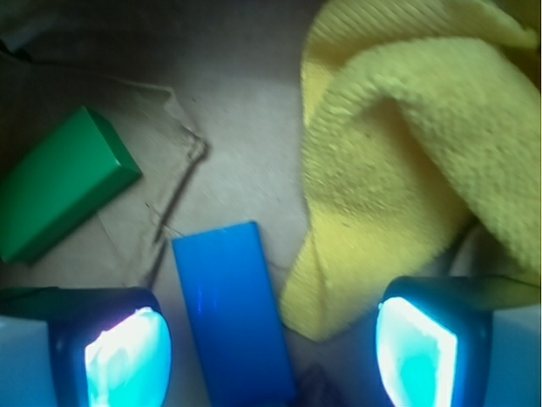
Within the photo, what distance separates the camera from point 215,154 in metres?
0.110

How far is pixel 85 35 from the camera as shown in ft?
0.360

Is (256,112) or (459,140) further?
(256,112)

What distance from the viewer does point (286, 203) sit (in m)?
0.107

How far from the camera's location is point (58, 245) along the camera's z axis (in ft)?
0.360

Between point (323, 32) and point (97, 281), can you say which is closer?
point (323, 32)

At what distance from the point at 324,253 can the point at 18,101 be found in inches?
5.92

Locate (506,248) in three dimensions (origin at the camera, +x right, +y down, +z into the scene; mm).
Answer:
(61, 10, 63)

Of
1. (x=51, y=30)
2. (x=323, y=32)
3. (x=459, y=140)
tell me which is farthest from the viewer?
(x=51, y=30)

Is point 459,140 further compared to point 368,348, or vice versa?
point 368,348

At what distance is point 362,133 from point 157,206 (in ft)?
0.256

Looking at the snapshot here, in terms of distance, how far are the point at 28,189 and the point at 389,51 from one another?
0.126 m

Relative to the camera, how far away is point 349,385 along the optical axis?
0.324ft

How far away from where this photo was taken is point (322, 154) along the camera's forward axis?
0.264 ft

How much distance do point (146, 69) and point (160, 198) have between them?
5.5cm

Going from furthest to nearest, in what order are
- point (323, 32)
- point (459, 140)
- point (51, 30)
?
point (51, 30) → point (323, 32) → point (459, 140)

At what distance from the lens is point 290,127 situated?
0.109m

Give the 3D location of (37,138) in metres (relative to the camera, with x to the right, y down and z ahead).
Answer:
(-0.097, -0.030, 0.116)

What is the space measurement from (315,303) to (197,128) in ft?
0.264

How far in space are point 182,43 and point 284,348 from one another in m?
0.120

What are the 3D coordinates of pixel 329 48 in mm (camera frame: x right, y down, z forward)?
(23, -50, 86)

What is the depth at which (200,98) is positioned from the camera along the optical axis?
0.368ft

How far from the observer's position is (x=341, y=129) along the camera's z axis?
71 mm
